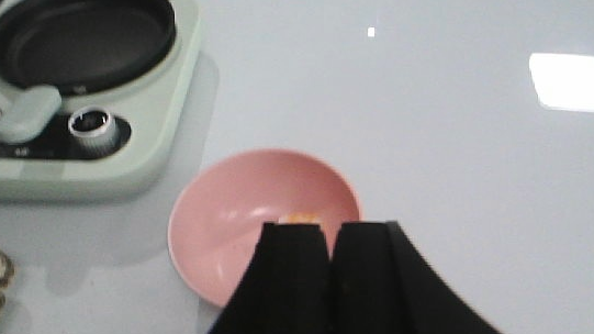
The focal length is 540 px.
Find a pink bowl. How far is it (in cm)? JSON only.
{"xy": [256, 187], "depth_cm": 43.2}
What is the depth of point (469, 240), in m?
0.439
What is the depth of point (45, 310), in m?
0.395
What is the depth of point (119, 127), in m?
0.431
